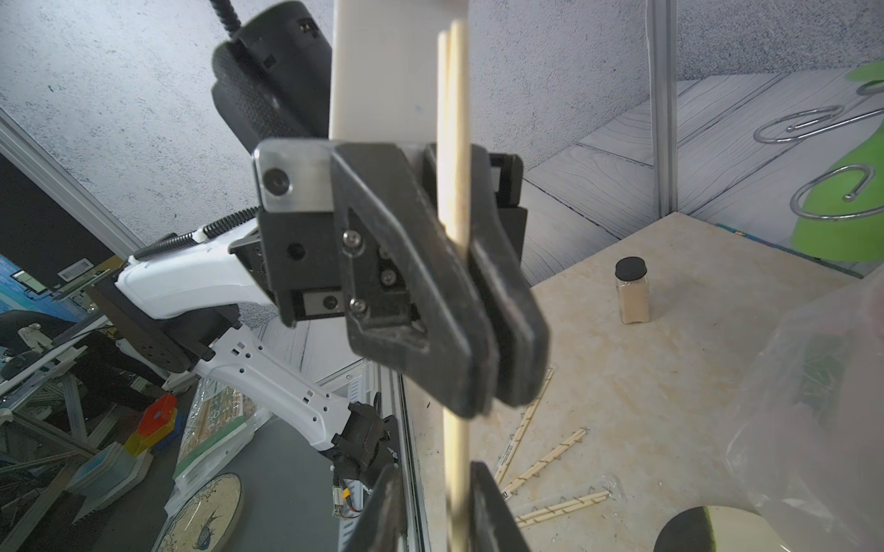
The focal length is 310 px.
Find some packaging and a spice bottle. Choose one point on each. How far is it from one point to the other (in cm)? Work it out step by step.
Packaging: pixel (802, 434), depth ≈ 18.3 cm
Spice bottle: pixel (631, 271), depth ≈ 48.3 cm
Offset across the image ≈ 13.9 cm
Depth offset = 48.3 - 18.3 = 30.0 cm
Distance = √(offset across the image² + depth offset²) = √(13.9² + 30.0²) = 33.1 cm
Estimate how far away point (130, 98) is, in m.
0.46
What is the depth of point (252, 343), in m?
0.39
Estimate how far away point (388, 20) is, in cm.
9.4
